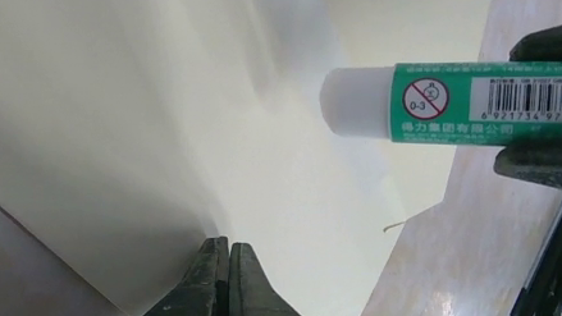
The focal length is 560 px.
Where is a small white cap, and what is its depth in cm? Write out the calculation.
Pixel: (355, 95)
Endpoints: (320, 99), (389, 103)
Size in the image = sqrt((389 - 320)^2 + (103 - 99)^2) = 69 px
Actual size: about 1.7 cm
Depth = focal length * actual size / size in the image = 560 * 1.7 / 69 = 13.8 cm
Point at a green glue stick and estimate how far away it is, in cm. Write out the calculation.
Pixel: (479, 102)
Endpoints: (516, 62), (516, 139)
Size in the image = 139 - 62 = 77 px
Actual size: about 1.7 cm
Depth = focal length * actual size / size in the image = 560 * 1.7 / 77 = 12.4 cm
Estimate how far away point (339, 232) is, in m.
0.205
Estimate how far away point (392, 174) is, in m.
0.229
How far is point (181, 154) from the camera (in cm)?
14.0
